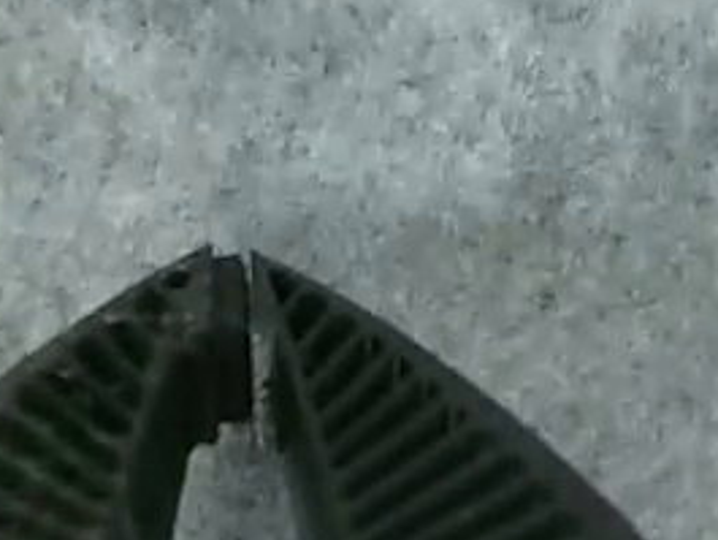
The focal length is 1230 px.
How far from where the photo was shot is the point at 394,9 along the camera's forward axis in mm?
134

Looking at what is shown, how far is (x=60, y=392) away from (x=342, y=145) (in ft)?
0.147

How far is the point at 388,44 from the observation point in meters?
0.135

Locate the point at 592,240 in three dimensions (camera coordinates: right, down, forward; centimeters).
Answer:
(2.6, -0.3, 13.9)

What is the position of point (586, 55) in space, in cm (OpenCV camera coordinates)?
(2.6, -2.4, 13.7)

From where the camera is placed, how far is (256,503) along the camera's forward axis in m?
0.135

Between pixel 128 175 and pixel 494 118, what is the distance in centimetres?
4.1

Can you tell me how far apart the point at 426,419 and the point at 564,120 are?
48 millimetres

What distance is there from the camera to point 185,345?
4.39 inches

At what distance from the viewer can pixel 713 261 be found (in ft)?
0.462

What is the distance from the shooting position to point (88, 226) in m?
0.132

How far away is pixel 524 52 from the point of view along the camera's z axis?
0.448 feet

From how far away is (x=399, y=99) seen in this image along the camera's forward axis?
13.5 centimetres

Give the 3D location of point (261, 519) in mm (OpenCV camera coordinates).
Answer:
(-10, 26, 136)

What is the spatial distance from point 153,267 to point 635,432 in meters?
0.057

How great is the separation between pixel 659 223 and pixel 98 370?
0.066 metres

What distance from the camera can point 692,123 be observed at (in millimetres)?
139
